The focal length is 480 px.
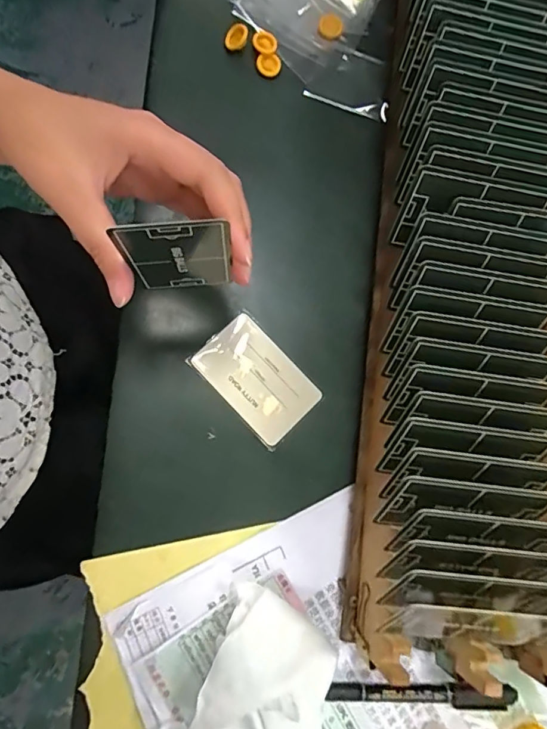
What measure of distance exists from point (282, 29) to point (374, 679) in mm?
495

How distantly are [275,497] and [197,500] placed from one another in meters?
0.053

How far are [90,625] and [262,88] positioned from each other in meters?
0.413

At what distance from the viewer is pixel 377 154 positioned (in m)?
0.378

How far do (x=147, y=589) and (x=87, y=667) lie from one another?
2.19 inches

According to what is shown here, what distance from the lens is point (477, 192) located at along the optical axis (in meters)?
0.269

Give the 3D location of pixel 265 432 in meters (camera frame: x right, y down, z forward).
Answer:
(-0.006, 0.048, 0.337)

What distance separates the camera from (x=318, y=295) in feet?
1.164

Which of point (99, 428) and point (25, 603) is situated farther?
point (25, 603)

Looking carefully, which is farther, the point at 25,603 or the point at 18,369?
the point at 25,603

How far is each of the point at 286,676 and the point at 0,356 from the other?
1.025 feet

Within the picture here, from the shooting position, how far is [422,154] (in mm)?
278

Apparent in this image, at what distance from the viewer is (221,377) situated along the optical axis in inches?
13.30

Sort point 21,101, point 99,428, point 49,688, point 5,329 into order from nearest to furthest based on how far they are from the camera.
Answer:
point 21,101 → point 5,329 → point 99,428 → point 49,688

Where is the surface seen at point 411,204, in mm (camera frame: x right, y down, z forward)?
(82, -95, 281)

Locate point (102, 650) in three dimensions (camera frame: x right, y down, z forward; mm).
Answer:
(-107, 178, 299)

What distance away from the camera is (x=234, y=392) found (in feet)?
1.109

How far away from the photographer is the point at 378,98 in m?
0.385

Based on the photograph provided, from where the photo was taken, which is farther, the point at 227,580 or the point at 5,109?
the point at 227,580

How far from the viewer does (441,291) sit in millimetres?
253

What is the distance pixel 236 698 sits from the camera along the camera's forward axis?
0.920 feet

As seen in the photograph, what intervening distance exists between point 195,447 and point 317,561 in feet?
0.372

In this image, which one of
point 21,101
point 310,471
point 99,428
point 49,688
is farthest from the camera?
point 49,688
